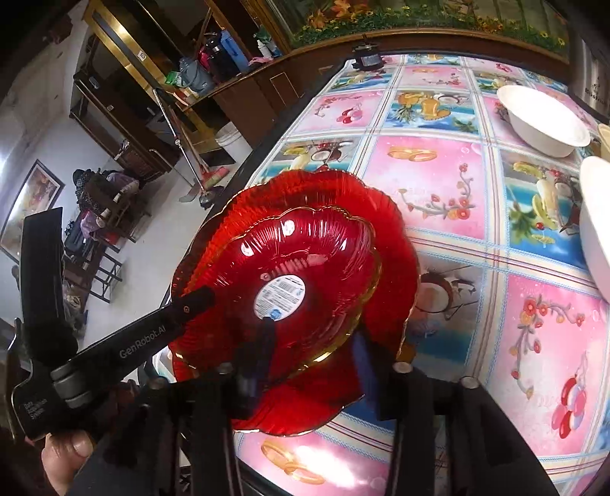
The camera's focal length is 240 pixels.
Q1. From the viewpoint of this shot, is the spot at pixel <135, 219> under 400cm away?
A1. Yes

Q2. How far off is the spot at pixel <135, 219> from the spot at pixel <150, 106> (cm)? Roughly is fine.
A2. Roughly 289cm

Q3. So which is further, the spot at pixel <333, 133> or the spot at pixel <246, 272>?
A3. The spot at pixel <333, 133>

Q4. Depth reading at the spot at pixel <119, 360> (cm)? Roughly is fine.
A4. Roughly 7cm

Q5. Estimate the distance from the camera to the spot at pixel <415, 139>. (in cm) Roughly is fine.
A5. Roughly 22cm

